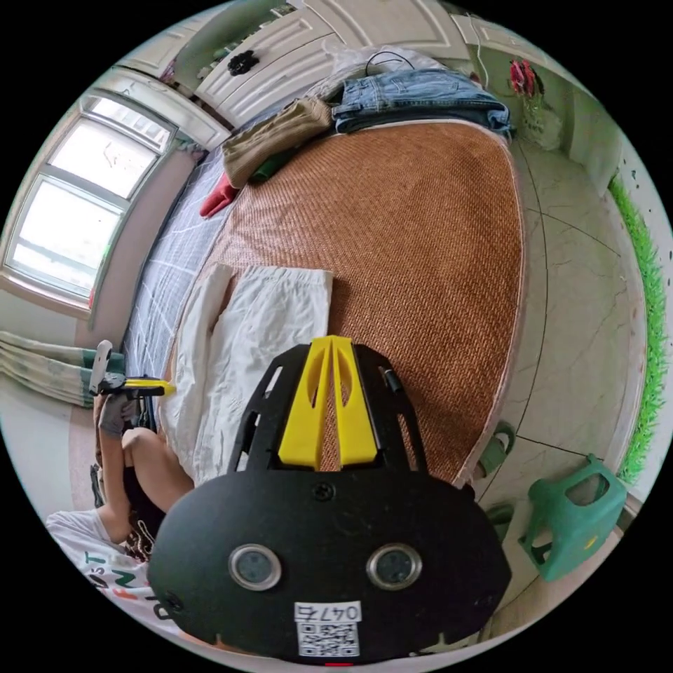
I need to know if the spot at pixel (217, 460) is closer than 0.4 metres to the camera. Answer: Yep.
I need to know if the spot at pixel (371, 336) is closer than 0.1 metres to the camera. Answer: Nope.
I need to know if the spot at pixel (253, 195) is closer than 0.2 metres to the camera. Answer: Nope.
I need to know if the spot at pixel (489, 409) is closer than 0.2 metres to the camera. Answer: Yep.
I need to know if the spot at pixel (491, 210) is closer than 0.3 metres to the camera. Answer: Yep.
